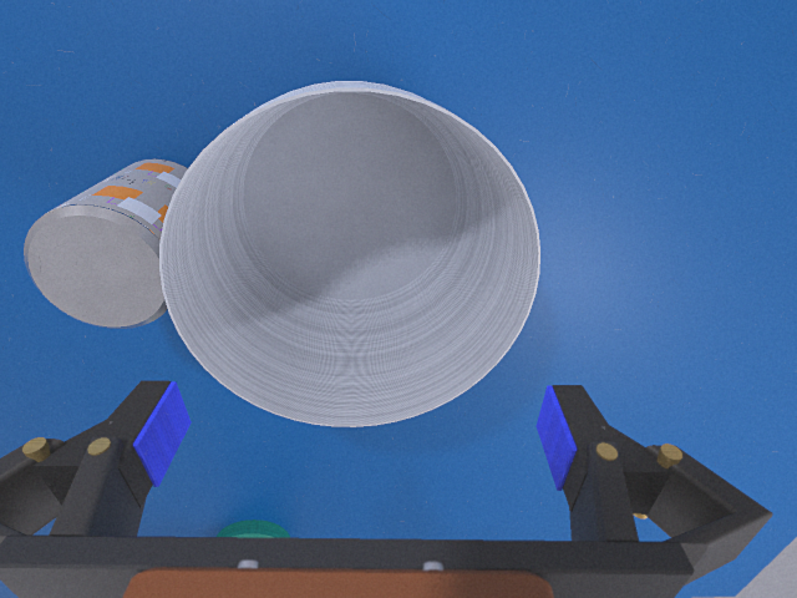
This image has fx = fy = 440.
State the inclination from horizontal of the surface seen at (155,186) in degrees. 90 deg
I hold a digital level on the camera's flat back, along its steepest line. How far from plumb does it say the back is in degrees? 59 deg
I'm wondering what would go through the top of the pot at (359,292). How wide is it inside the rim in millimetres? 188 millimeters
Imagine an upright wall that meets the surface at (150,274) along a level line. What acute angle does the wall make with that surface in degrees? 90 deg
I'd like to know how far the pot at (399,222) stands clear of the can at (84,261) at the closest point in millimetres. 5 millimeters
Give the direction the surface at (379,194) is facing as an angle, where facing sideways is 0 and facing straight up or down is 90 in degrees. 90 deg
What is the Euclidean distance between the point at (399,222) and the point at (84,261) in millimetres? 209 millimeters
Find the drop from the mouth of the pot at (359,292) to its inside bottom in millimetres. 134 millimeters
